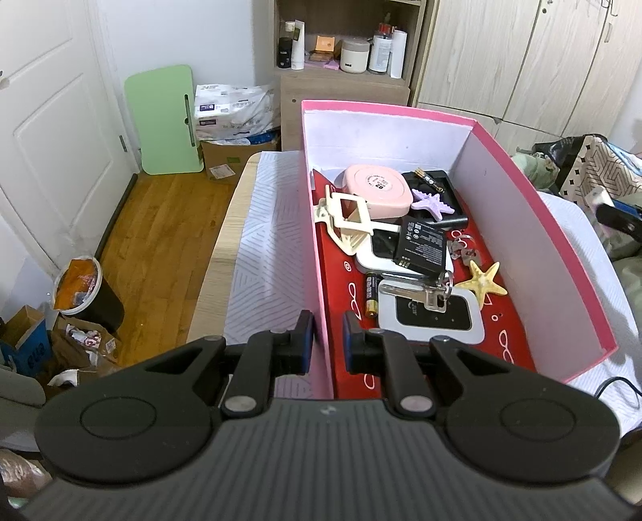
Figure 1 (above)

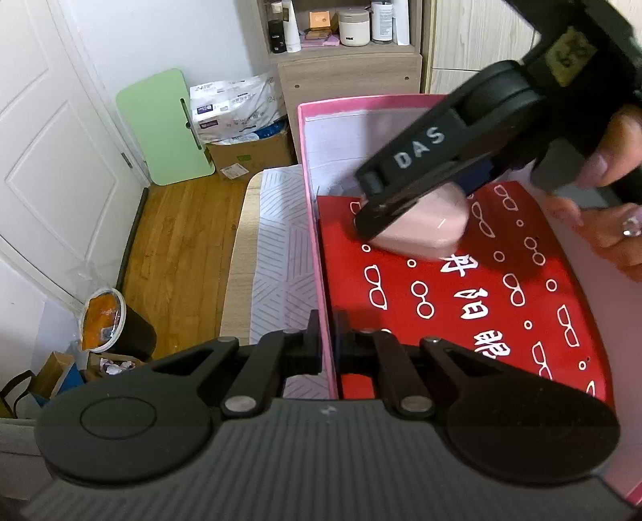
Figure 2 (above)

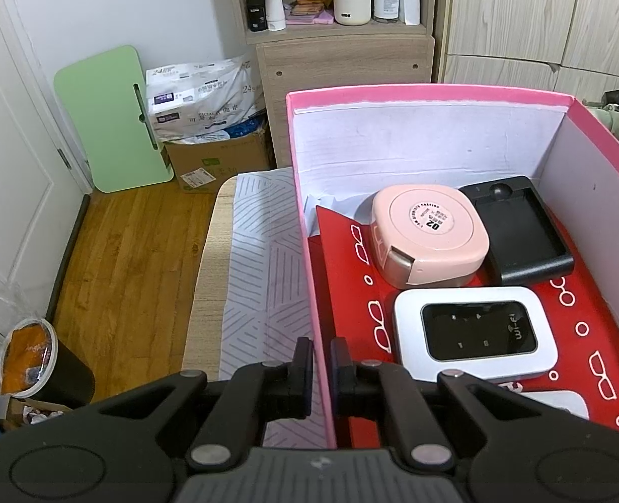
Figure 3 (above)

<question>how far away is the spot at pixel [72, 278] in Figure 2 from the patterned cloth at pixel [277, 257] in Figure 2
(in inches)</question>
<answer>41.8</answer>
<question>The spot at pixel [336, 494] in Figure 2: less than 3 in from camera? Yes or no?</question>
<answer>yes</answer>
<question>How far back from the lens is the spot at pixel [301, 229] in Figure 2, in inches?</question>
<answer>10.3</answer>
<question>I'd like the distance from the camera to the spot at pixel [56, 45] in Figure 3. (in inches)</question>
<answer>38.5</answer>
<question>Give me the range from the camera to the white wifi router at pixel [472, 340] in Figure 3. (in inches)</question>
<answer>7.4</answer>
